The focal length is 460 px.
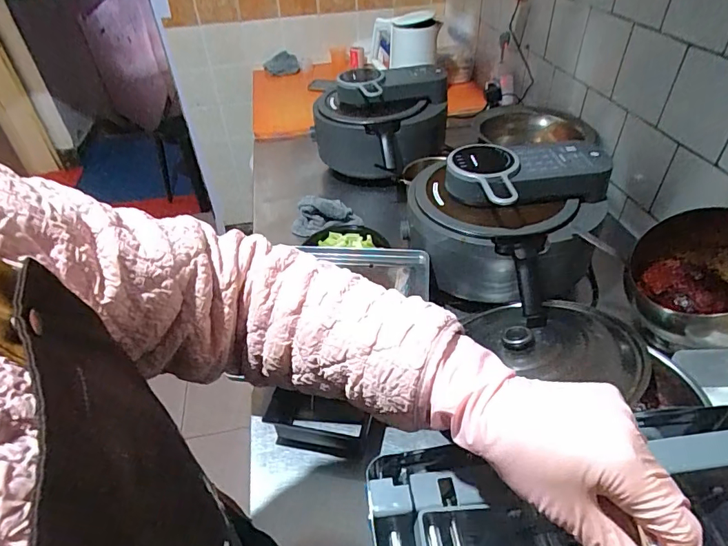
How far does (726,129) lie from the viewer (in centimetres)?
75.5

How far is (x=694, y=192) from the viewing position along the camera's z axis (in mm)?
846

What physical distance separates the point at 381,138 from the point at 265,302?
76.6 cm

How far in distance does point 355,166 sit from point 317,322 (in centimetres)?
86.4

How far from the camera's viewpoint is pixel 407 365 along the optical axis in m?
0.28

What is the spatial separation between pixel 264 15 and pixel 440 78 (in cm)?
107.1

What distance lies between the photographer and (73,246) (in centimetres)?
24.7

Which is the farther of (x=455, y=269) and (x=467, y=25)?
(x=467, y=25)

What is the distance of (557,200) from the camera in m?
0.78

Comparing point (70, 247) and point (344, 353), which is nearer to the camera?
point (70, 247)

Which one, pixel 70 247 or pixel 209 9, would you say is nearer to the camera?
pixel 70 247

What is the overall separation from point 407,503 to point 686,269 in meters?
0.76

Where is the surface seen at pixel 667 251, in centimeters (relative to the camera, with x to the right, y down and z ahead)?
(52.2, -3.7, 79.6)

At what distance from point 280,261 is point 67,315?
0.15 metres

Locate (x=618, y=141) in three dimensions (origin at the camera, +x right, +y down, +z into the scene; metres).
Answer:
(0.574, -0.296, 1.045)

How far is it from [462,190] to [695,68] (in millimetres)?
437

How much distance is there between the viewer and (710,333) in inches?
25.80

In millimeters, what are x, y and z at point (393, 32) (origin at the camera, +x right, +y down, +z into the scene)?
(83, -685, 1315)

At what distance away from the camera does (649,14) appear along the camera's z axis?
0.85 metres

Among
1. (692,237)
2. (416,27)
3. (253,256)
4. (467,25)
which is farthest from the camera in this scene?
(467,25)

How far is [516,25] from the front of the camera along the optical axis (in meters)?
1.28

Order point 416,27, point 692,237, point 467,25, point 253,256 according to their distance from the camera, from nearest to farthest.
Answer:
point 253,256, point 692,237, point 416,27, point 467,25

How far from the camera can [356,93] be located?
1110 mm
